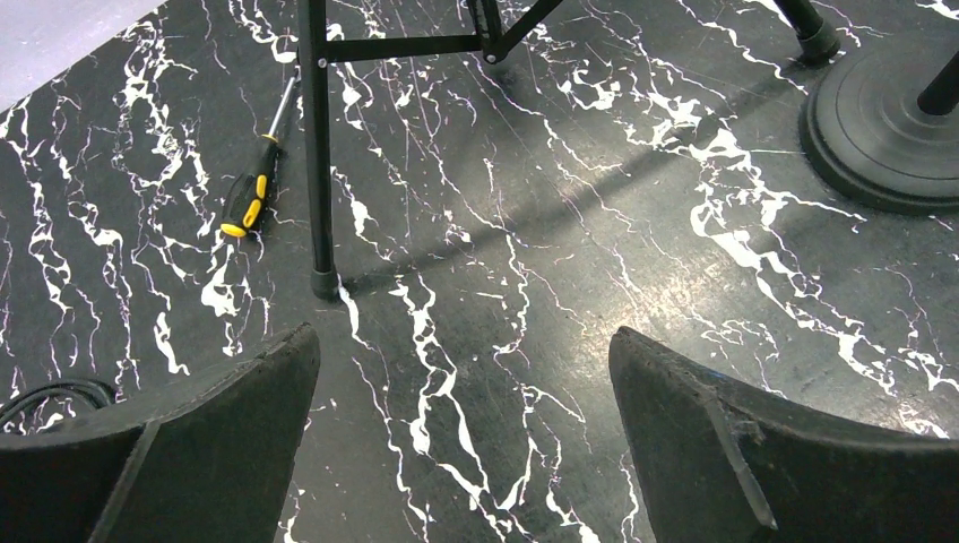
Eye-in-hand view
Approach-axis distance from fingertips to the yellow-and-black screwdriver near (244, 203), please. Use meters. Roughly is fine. The yellow-and-black screwdriver near (244, 203): 0.19 m.
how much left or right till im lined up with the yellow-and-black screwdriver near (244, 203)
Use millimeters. That's 166 mm left.
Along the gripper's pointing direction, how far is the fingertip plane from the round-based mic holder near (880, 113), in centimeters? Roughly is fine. Approximately 16 cm.
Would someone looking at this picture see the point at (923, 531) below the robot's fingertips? Yes.
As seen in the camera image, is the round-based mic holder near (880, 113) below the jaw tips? No.
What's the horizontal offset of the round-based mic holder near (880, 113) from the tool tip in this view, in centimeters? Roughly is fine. It's 23 cm right.
